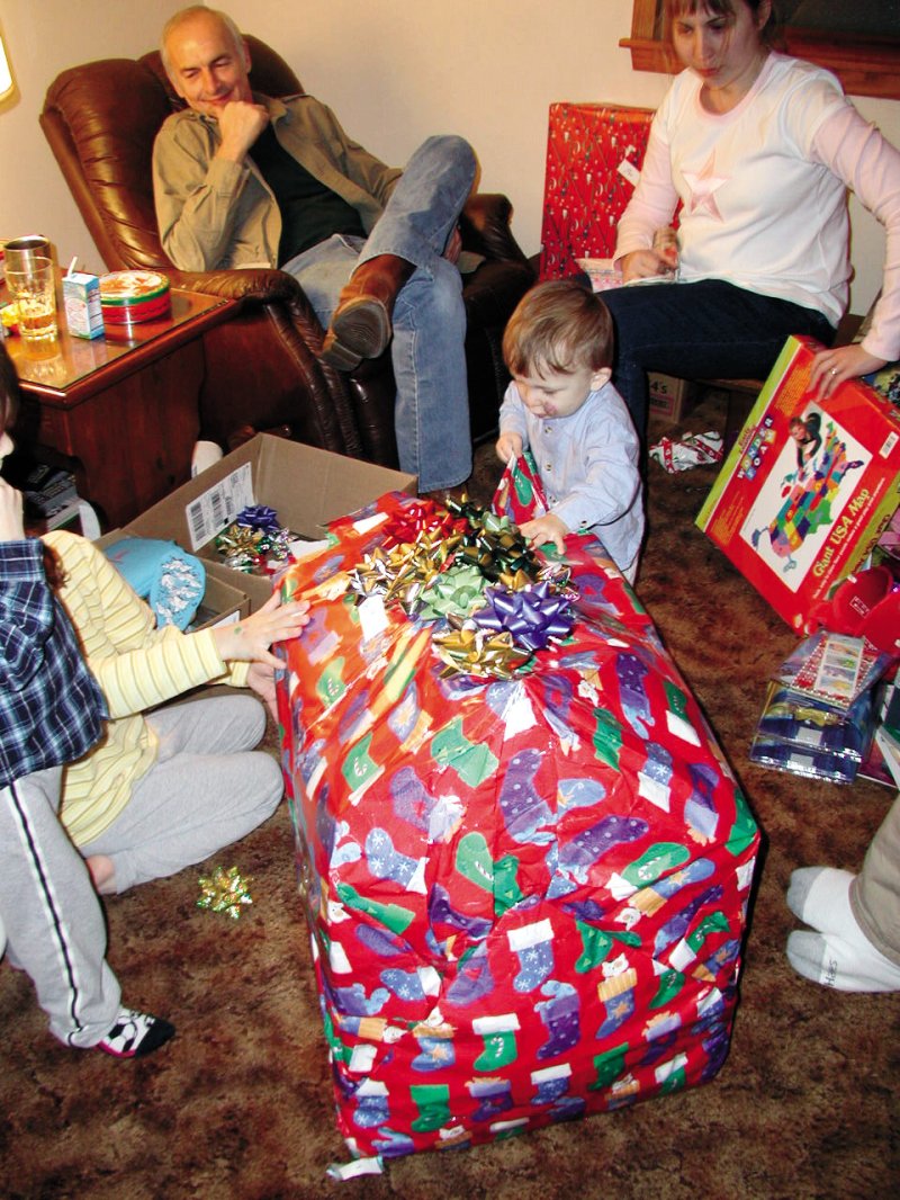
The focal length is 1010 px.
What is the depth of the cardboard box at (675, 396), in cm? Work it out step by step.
Endpoints: (671, 377), (671, 424)
Real size ≈ 13.6 cm
Apparent size = 424 - 377 = 47 px
Distance = focal length × real size / apparent size = 1010 × 13.6 / 47 = 292.3 cm
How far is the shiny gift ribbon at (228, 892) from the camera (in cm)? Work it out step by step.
Endpoints: (196, 901), (253, 901)
Real size ≈ 9.2 cm
Apparent size = 253 - 196 = 57 px
Distance = focal length × real size / apparent size = 1010 × 9.2 / 57 = 163.0 cm
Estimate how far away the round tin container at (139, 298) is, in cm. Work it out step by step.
Endpoints: (100, 298), (170, 298)
Real size ≈ 14.4 cm
Apparent size = 170 - 100 = 70 px
Distance = focal length × real size / apparent size = 1010 × 14.4 / 70 = 207.8 cm
